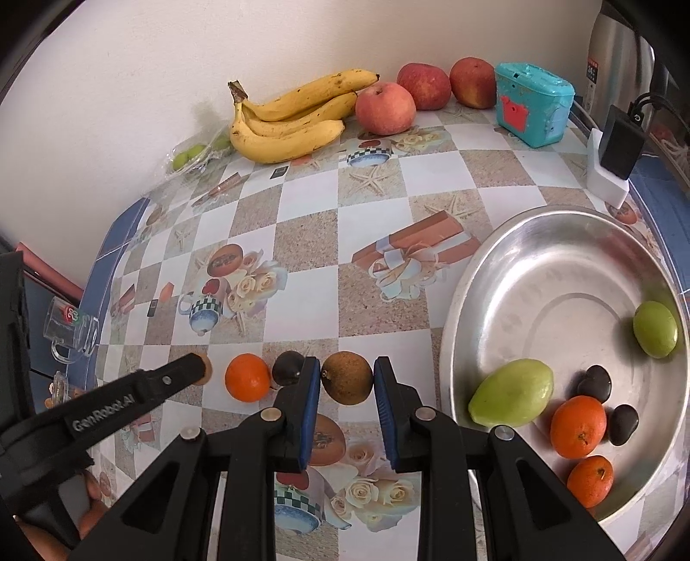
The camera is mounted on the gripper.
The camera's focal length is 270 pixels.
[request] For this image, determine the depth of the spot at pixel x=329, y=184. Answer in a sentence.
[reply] The depth at the spot at pixel x=329, y=184 is 25.6 cm.
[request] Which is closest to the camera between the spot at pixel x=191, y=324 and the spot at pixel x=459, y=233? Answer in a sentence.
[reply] The nearer to the camera, of the spot at pixel x=191, y=324 and the spot at pixel x=459, y=233, is the spot at pixel x=459, y=233.
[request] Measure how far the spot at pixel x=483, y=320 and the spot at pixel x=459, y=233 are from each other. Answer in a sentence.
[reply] The direct distance between the spot at pixel x=483, y=320 and the spot at pixel x=459, y=233 works out to 7.6 cm.
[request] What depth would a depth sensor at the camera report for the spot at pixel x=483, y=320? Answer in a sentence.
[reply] The z-distance from the camera to the spot at pixel x=483, y=320 is 15.6 cm.
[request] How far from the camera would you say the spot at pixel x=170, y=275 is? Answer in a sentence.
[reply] In this image, the depth of the spot at pixel x=170, y=275 is roughly 29.1 cm.
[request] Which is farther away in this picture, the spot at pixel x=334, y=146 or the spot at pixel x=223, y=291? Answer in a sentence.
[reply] Checking the spot at pixel x=334, y=146 against the spot at pixel x=223, y=291, the farther from the camera turns out to be the spot at pixel x=334, y=146.
